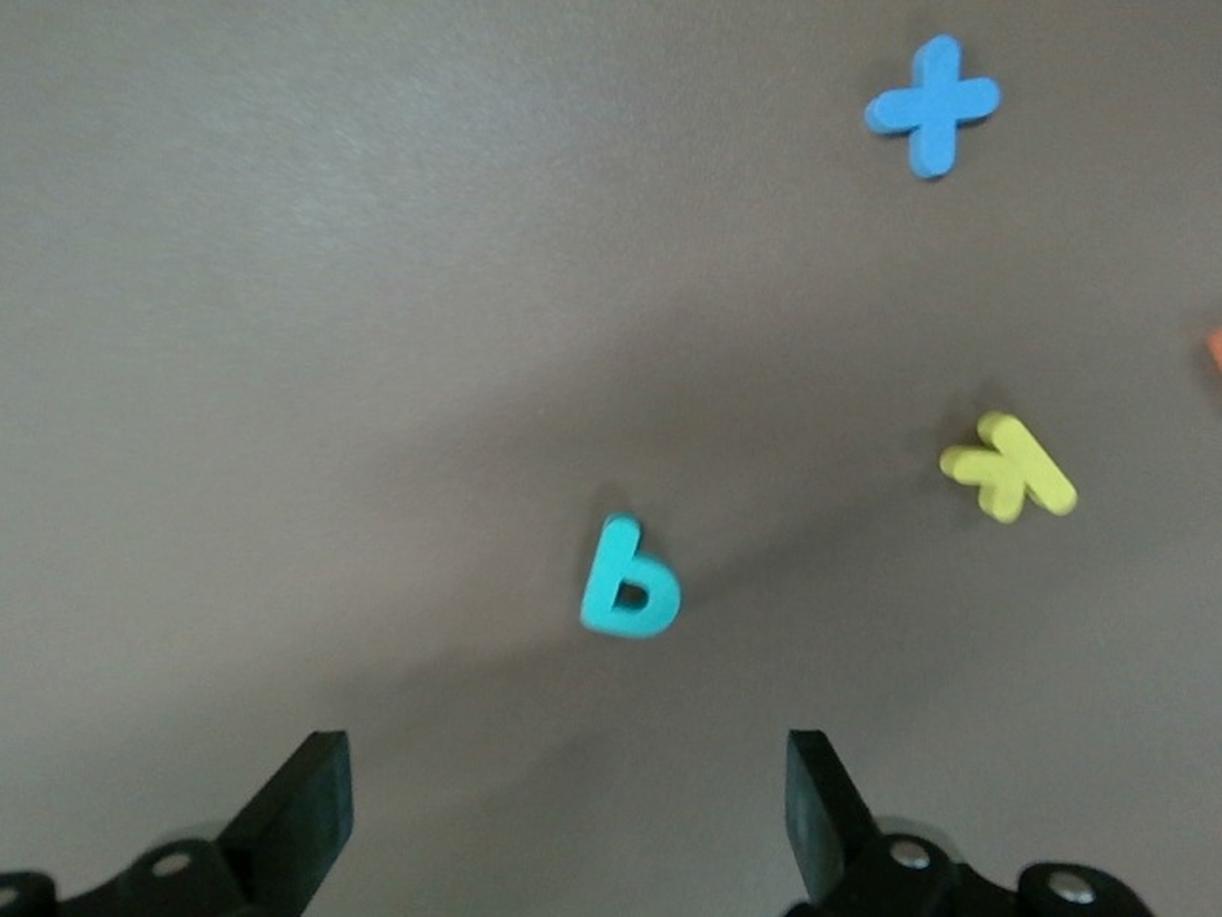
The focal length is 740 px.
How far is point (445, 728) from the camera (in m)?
0.21
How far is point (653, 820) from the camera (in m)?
0.23
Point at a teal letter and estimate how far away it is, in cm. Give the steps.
Pixel: (617, 564)
Opposite edges: (592, 569), (679, 590)
Size in the image = sqrt((679 - 592)**2 + (590 - 569)**2) = 89 px
Actual size ~ 2.4 cm
Distance = focal length * actual size / size in the image = 740 * 2.4 / 89 = 20.0 cm
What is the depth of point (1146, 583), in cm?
21.6
